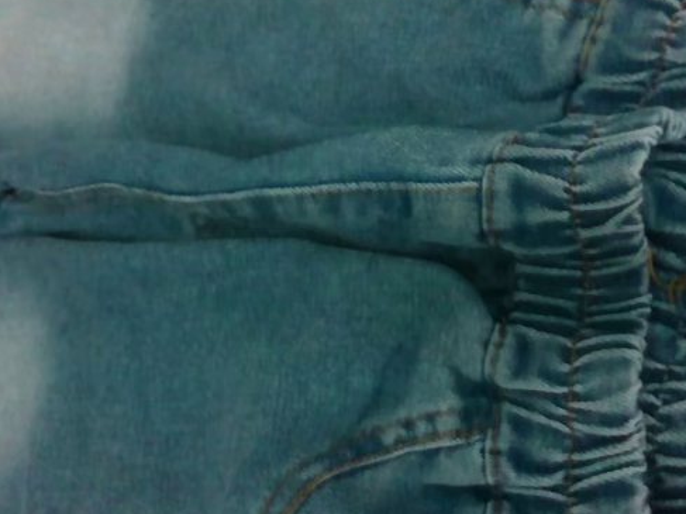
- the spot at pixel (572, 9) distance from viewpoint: 0.26 metres
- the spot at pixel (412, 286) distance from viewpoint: 0.25 metres
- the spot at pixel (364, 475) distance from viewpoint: 0.24 metres
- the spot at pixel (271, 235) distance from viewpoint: 0.29 metres
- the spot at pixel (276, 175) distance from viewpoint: 0.28 metres
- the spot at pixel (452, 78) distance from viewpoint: 0.28 metres
